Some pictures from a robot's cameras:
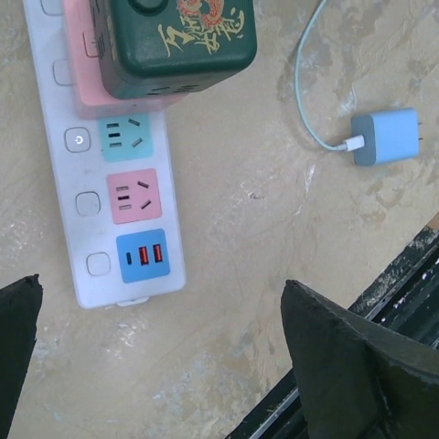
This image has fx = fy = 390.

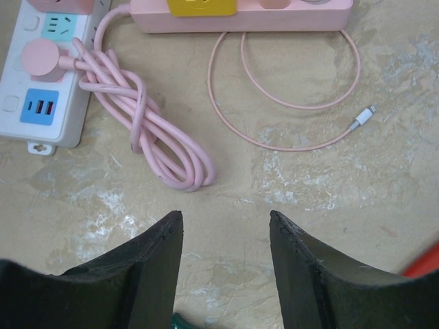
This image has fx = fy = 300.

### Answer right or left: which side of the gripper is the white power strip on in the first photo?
left

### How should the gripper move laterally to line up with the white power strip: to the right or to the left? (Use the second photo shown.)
left

